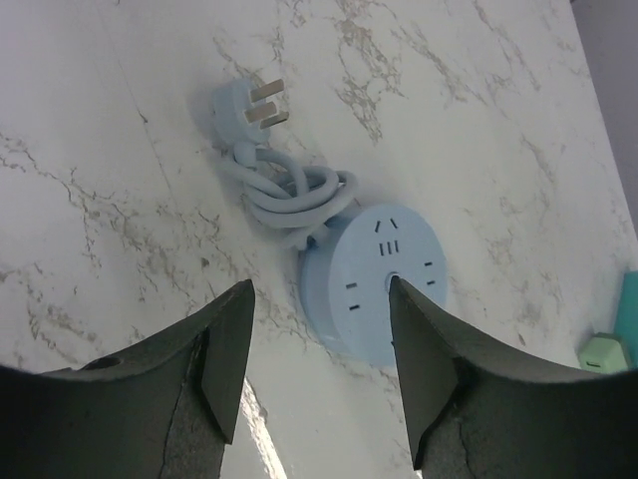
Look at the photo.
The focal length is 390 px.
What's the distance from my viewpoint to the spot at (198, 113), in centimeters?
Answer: about 22.2 cm
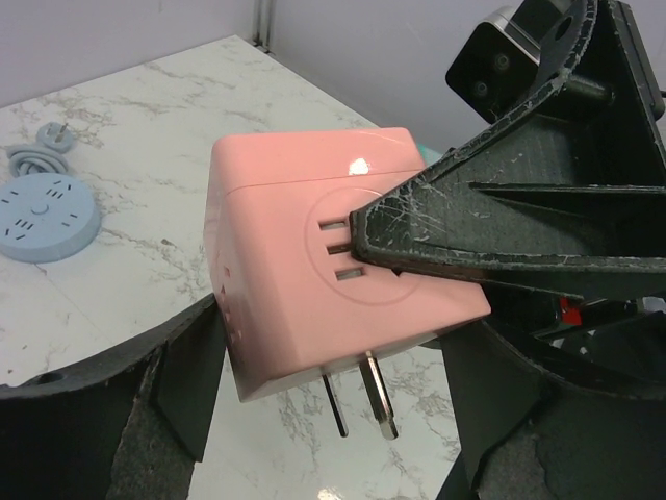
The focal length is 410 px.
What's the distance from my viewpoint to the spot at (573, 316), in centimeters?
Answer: about 14.1 cm
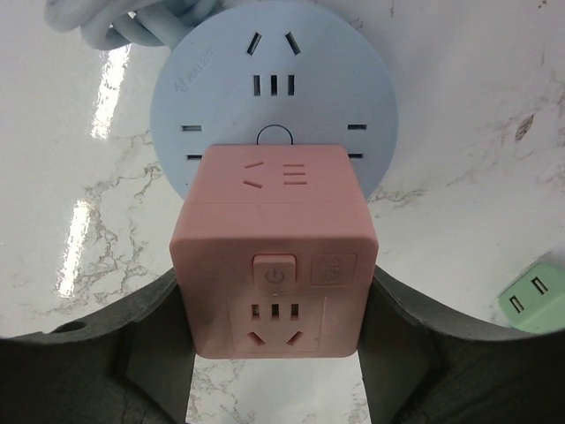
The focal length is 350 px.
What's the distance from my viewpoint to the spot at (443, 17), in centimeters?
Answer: about 14.1 cm
